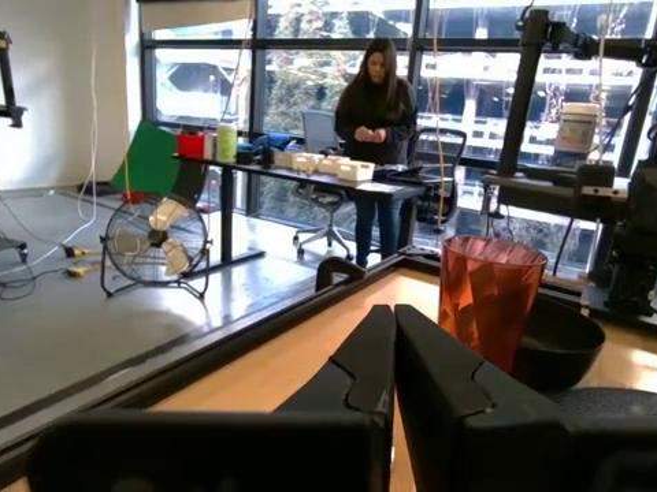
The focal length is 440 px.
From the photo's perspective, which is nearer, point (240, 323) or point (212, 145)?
point (240, 323)

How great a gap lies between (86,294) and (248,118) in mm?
2407

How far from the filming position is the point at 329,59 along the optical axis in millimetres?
3850

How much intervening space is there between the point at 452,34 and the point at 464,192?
1192 mm

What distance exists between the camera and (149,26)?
188.26 inches

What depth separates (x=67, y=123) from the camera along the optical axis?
4.495m

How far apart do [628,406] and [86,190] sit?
534.4cm

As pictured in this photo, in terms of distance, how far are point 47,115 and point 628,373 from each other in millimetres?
5095

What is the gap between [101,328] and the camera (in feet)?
7.491

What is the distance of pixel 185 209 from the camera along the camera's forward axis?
2.902 meters

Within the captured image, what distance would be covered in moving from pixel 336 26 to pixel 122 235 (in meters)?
2.479

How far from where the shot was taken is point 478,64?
3258 mm

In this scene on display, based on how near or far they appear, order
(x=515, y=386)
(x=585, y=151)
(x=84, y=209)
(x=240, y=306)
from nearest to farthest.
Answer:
(x=515, y=386) < (x=585, y=151) < (x=240, y=306) < (x=84, y=209)

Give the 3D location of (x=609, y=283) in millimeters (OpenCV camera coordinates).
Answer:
(471, 63, 719)

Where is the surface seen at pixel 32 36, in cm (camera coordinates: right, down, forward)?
(-268.4, -190.5, 409.0)

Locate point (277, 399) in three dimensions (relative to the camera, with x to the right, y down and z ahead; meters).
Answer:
(-0.048, 0.145, 0.418)

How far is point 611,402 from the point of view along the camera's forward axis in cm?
44.1

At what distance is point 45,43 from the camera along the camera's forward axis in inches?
165.10

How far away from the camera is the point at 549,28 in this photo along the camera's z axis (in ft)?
3.461

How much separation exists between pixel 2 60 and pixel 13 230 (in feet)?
4.629

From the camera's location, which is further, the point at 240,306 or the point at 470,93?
the point at 470,93

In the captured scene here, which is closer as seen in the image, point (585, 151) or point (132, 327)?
point (585, 151)

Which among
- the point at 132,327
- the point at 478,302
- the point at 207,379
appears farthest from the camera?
the point at 132,327
